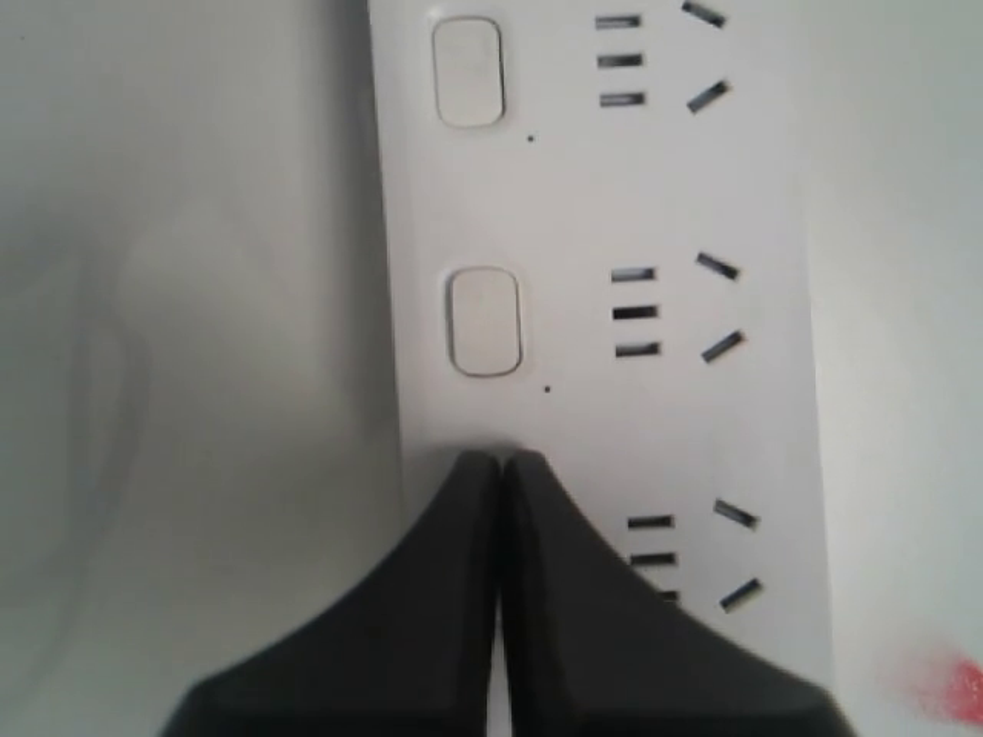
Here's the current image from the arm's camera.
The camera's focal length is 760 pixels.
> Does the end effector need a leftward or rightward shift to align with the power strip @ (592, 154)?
right
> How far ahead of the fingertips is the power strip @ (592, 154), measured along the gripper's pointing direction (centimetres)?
2.6
